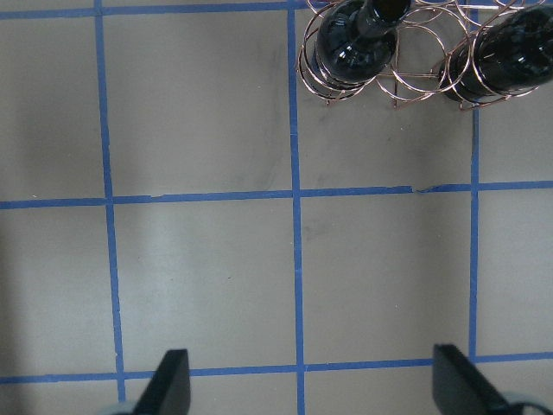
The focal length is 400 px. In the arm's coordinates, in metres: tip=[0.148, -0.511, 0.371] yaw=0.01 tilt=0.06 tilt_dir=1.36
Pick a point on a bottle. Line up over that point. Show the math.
Bottle: at (356, 36)
Where the gripper would land: (284, 242)
Gap right in the picture ≈ 0.056 m
Gap up in the picture ≈ 0.191 m
Picture right, in the arm's axes = (cos(yaw), sin(yaw)) = (cos(0.01), sin(0.01)) = (1.000, 0.010)
Picture up, in the arm's axes = (-sin(yaw), cos(yaw)) = (-0.010, 1.000)
Move = gap right × picture right + gap up × picture up = 0.056 × (1.000, 0.010) + 0.191 × (-0.010, 1.000) = (0.054, 0.192) m
Target = tip + move = (0.148, -0.511) + (0.054, 0.192) = (0.202, -0.319) m
Distance to move = √(0.054² + 0.192²) = 0.199 m
Lined up before moving (within 0.02 m)? 0.199 ≥ 0.02, so no
